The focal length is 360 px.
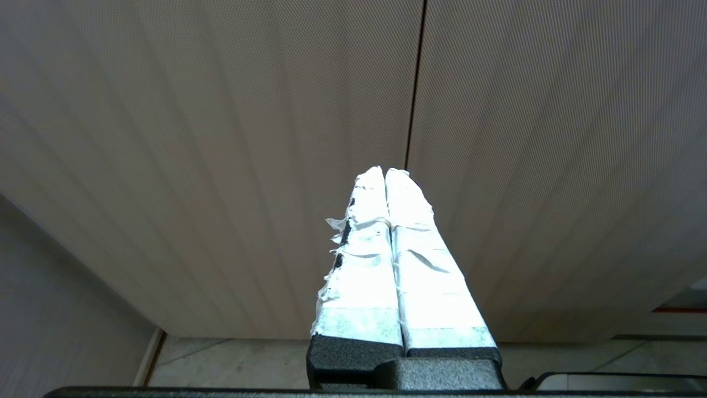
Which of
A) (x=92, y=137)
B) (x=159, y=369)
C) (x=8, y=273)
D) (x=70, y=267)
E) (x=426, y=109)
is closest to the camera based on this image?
(x=426, y=109)

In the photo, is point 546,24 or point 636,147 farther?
point 636,147

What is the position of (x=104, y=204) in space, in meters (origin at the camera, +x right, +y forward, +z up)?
(-0.270, 0.384, 0.002)

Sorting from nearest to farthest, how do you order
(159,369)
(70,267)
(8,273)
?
(8,273) < (70,267) < (159,369)

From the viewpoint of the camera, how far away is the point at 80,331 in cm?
54.9

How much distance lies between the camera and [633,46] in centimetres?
23.2

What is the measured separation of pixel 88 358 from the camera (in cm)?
56.4

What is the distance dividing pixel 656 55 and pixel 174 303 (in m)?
0.65

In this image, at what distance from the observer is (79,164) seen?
1.109 ft

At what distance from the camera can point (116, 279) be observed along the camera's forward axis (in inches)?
20.63

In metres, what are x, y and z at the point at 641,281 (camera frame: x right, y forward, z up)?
(0.386, 0.476, -0.102)

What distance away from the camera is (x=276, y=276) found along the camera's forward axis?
19.36 inches

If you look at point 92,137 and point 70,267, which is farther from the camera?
point 70,267

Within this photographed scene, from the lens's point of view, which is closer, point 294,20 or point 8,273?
point 294,20

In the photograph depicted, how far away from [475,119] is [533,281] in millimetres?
301

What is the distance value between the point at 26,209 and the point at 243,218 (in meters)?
0.25

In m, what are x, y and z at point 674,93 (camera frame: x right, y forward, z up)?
(0.234, 0.258, 0.082)

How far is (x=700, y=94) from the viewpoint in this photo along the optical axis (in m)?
0.26

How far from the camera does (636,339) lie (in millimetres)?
718

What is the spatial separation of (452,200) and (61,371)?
0.60 m

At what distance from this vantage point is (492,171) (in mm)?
322

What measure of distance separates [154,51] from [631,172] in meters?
0.40
